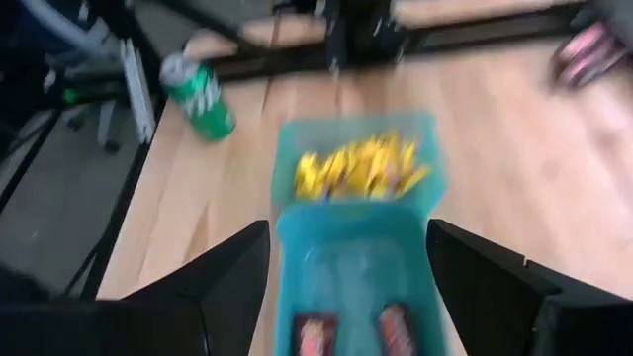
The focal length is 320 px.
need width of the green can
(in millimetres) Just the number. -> 59
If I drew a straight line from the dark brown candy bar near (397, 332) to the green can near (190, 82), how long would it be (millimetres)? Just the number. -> 373
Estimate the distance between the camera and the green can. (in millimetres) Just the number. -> 406
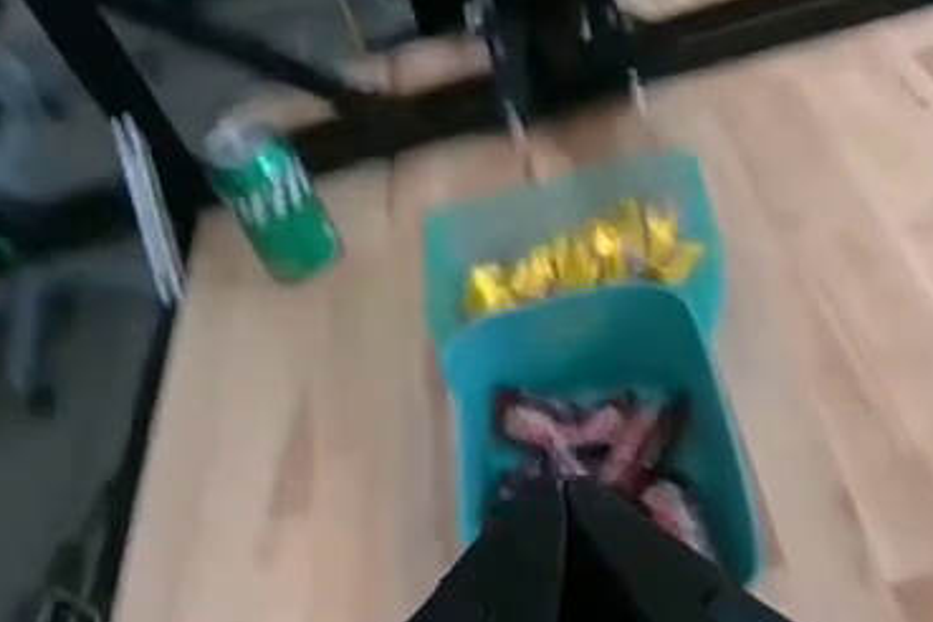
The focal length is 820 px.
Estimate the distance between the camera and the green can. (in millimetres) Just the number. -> 583
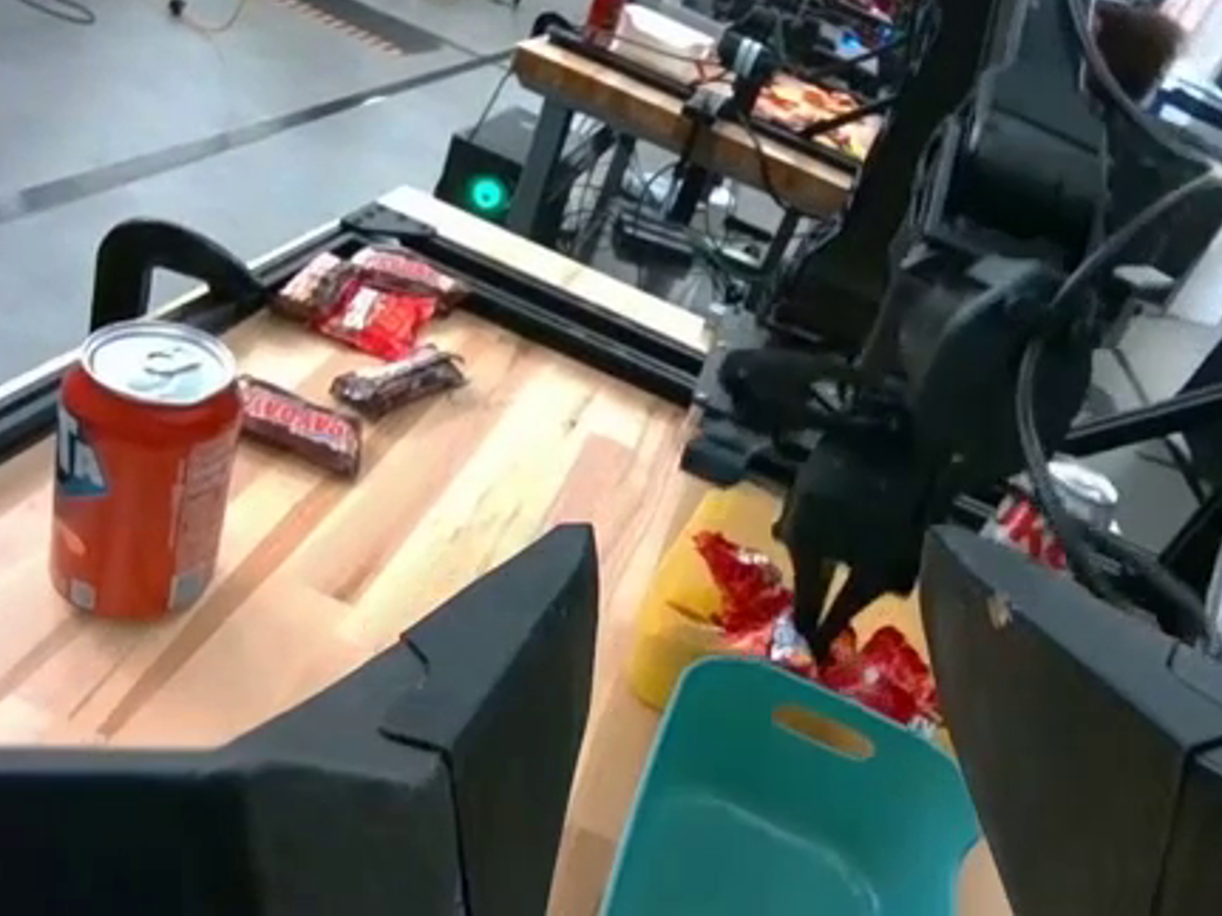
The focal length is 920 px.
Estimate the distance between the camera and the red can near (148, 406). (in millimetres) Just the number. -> 345
